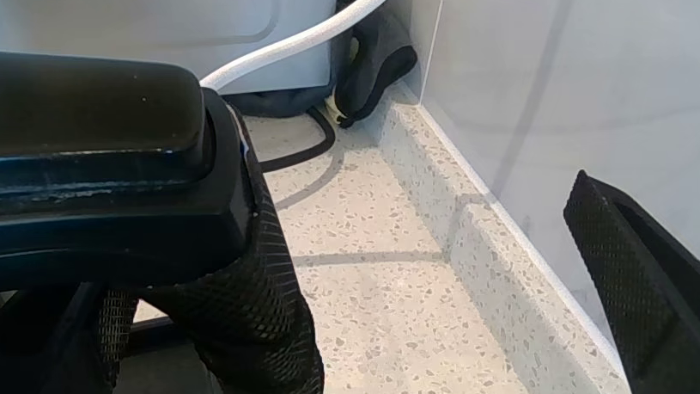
If I'm looking through this camera, how far away is the spot at pixel (508,176), in cm? 27.8cm
In terms of distance to the camera, which is greater: the spot at pixel (376,237) or the spot at pixel (289,101)? the spot at pixel (289,101)
Depth estimate for the spot at pixel (473,76), please. Measure in cm. 29.7cm
From where this photo was taken, how far away is the spot at pixel (107,5), in cm? 31.3cm
How far does the camera sit from the spot at pixel (252,342), in cm? 9.2cm
Please estimate how far the spot at pixel (376,237) lies from the spot at pixel (107,5). Measure in cm. 20.6cm
depth of the spot at pixel (182,375)
Measure in cm. 23.5cm
